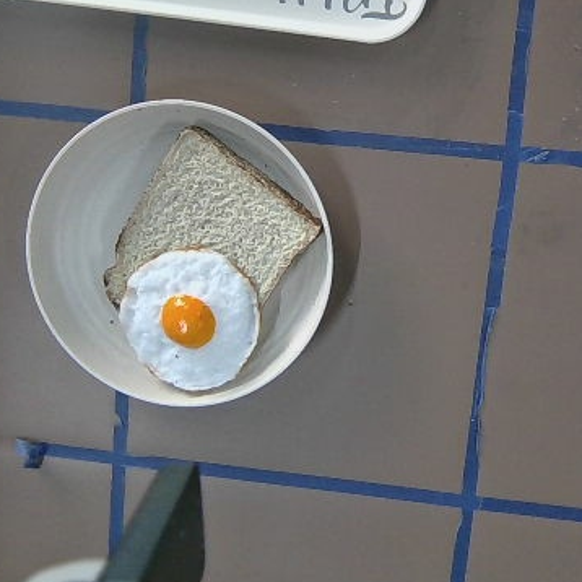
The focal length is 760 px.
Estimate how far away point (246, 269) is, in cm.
48.5
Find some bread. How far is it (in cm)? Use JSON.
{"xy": [207, 199], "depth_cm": 48.1}
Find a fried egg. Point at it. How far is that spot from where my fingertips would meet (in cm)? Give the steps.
Where the fingertips would meet: pixel (426, 475), depth ≈ 16.0 cm
Fried egg: pixel (189, 312), depth ≈ 47.8 cm
Ahead = object depth − fingertip depth = 47.8 − 16.0 = 31.8 cm
Right of the fingertips ≈ -12.6 cm
Down from the fingertips ≈ 1.2 cm
Total distance = √(ahead² + right² + down²) = √(31.8² + (-12.6)² + 1.2²) = 34.2 cm
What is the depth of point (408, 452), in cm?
51.4
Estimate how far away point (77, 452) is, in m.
0.536
